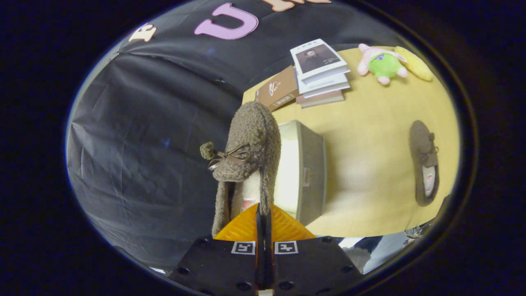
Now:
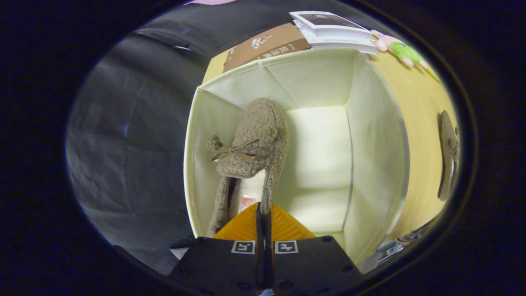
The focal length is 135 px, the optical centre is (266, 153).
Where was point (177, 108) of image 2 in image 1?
[222, 133]
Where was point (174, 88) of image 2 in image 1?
[218, 117]
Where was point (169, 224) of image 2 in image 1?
[208, 217]
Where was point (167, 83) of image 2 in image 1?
[212, 112]
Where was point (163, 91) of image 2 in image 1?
[210, 119]
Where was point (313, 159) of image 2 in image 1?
hidden
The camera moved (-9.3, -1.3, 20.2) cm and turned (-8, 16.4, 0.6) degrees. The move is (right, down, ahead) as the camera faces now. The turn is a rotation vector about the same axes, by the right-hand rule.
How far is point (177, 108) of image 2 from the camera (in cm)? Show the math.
Same point in image 1: (222, 133)
Lens distortion: too large to triangulate
Depth ≈ 53.2 cm
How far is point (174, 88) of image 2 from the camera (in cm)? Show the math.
Same point in image 1: (218, 117)
Lens distortion: too large to triangulate
Depth ≈ 49.0 cm
